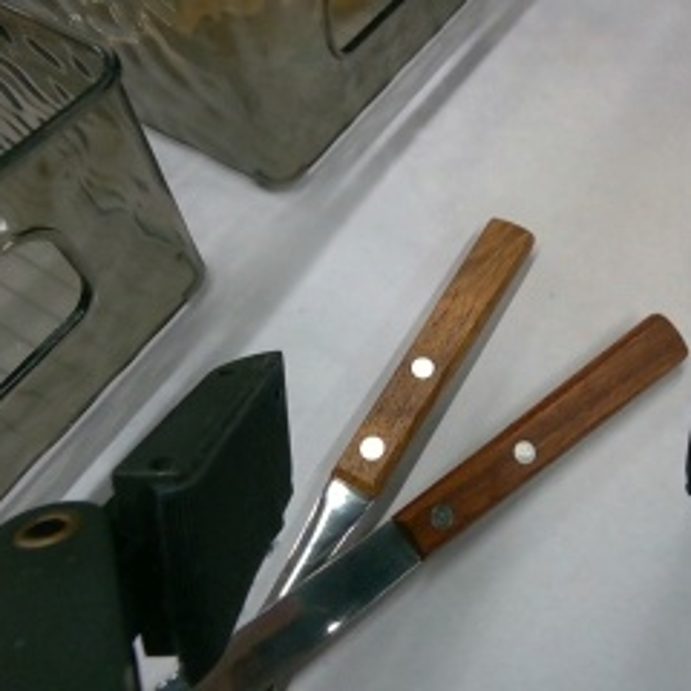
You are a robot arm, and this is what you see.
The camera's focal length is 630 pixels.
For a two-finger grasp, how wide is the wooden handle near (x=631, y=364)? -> 0.5 in
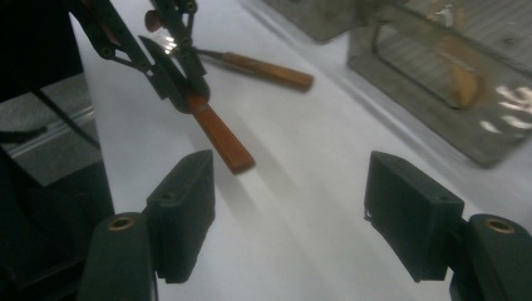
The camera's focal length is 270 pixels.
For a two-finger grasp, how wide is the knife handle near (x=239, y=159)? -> 0.6 in
